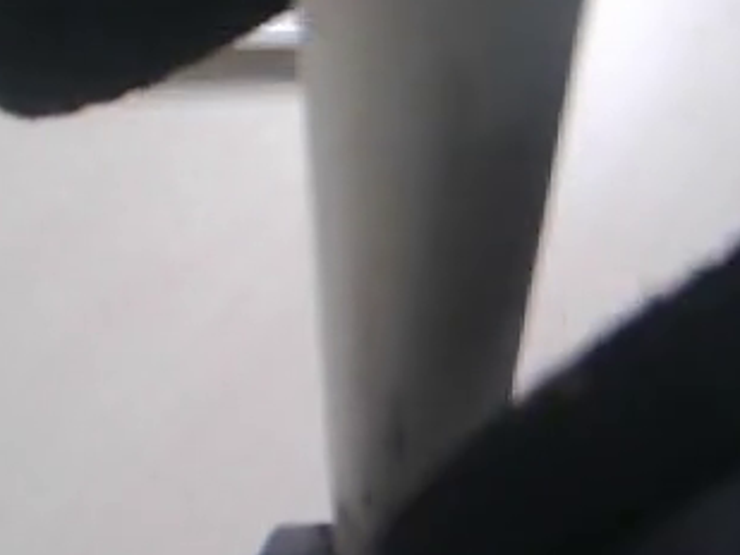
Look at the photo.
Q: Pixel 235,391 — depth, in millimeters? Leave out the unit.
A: 310
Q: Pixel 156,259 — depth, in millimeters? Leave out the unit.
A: 312
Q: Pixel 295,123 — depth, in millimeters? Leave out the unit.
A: 346
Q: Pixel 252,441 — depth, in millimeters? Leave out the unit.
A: 308
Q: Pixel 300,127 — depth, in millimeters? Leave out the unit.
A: 346
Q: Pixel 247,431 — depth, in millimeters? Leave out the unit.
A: 308
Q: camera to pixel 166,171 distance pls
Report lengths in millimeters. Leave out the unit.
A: 321
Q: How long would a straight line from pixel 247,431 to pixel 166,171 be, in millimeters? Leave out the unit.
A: 74
